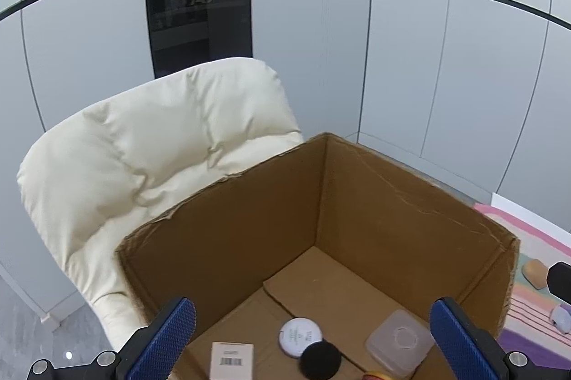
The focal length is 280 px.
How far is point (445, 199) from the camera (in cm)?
28.5
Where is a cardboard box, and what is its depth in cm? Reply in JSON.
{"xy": [327, 232], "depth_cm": 45.8}
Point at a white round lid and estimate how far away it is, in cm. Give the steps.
Pixel: (299, 333)
Endpoints: (287, 321), (307, 347)
Size in the image = sqrt((307 - 287)^2 + (347 - 321)^2) = 33 px
Physical size ≈ 4.3 cm
Depth = focal length * physical size / size in the image = 280 * 4.3 / 33 = 36.5 cm
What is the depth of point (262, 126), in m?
0.490
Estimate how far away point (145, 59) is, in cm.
61.3
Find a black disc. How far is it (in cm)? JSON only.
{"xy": [319, 361], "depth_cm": 33.0}
